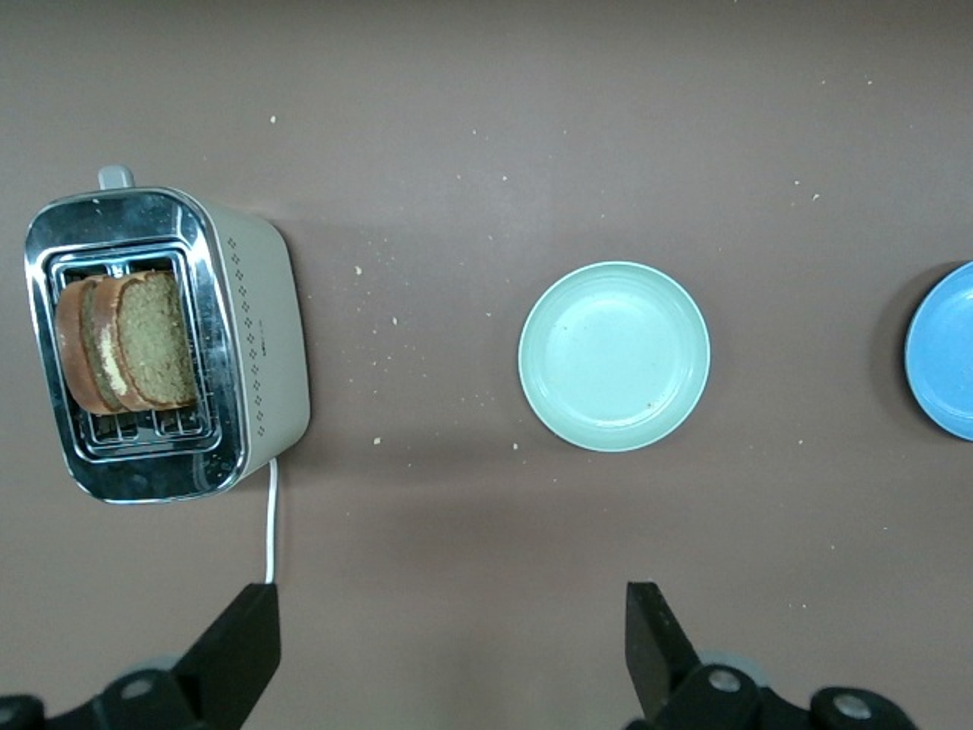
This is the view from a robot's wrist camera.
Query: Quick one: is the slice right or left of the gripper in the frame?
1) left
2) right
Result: 1) left
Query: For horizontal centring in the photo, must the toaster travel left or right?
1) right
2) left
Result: 1) right
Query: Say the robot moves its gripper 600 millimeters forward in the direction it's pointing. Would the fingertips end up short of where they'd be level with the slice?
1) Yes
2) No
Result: 2) No
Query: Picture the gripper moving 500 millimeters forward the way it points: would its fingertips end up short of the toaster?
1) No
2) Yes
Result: 1) No
